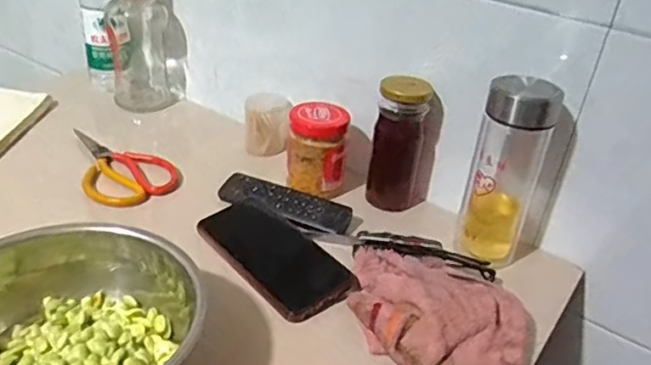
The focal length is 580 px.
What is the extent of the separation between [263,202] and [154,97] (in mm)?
336

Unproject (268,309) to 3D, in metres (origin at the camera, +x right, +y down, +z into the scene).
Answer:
(-0.049, 0.111, 0.510)

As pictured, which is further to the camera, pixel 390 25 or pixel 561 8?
pixel 390 25

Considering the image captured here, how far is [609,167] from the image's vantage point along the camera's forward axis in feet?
1.841

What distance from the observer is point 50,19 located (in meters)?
1.026

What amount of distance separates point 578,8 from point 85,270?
51.0 centimetres

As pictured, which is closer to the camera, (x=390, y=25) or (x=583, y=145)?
(x=583, y=145)

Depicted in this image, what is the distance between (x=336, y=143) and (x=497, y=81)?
19.6 cm

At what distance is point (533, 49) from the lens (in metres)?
0.546

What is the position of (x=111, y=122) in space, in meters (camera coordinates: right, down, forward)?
(-0.348, -0.098, 0.953)

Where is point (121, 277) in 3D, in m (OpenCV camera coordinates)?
(-0.175, 0.081, 0.503)

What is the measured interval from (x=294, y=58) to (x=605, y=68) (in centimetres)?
38.7

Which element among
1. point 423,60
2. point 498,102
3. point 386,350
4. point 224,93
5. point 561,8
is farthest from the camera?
point 224,93

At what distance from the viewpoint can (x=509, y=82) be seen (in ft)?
1.687

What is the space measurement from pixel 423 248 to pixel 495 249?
8.7 cm

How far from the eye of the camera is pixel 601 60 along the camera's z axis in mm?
504

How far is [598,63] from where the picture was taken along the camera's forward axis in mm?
507

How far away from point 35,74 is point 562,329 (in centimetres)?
100.1

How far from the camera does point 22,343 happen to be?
43.5cm

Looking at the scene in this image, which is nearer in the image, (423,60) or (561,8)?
(561,8)

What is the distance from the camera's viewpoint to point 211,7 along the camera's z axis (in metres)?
0.797

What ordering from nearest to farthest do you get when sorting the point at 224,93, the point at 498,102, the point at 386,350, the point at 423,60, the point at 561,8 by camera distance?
the point at 386,350
the point at 498,102
the point at 561,8
the point at 423,60
the point at 224,93

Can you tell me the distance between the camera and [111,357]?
0.404 meters
